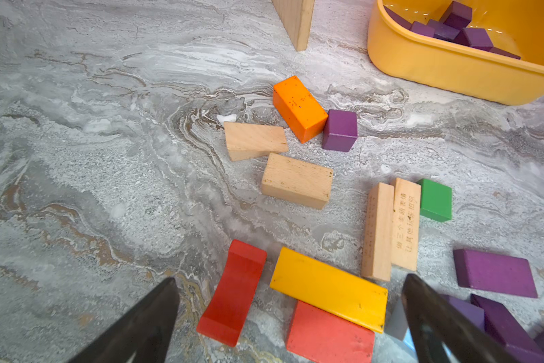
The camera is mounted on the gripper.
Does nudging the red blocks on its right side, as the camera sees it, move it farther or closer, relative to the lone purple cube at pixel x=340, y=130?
farther
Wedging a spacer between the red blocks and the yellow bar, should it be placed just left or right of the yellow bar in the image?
left
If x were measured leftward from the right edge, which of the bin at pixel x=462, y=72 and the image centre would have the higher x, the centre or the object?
the centre
